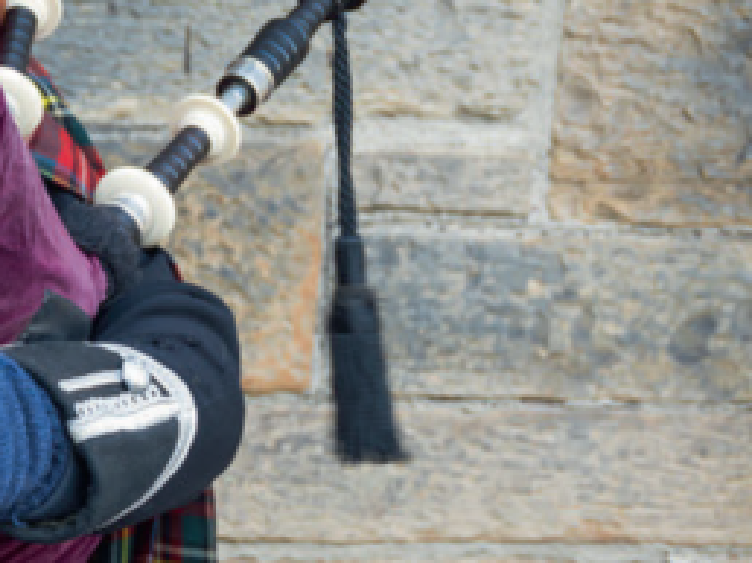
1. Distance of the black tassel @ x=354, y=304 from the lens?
~1.83 m
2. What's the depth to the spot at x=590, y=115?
~2.30 m
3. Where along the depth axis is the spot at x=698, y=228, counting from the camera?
~2.32 m
